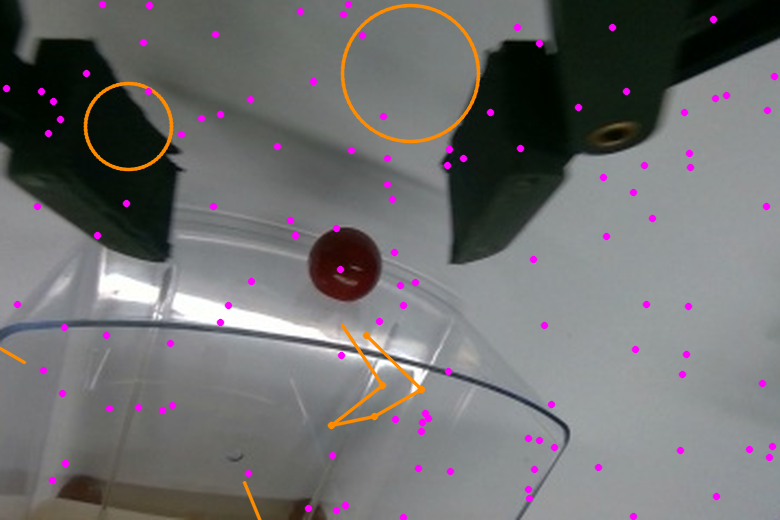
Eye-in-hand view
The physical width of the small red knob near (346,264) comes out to 16 mm.
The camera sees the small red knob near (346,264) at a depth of 107 mm.
